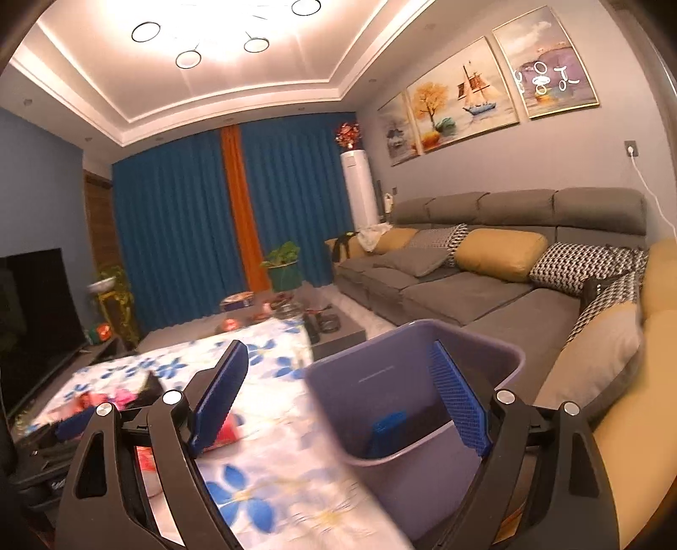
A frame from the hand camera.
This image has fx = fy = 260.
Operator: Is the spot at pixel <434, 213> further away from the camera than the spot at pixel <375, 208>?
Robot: No.
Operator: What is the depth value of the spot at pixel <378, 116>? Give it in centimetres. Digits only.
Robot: 294
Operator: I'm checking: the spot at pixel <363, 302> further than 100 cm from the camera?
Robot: Yes.
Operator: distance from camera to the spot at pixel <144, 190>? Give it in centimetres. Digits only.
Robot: 270
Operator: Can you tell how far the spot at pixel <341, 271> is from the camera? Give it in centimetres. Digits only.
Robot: 276
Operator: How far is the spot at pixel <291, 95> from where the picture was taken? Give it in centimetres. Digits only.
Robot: 275
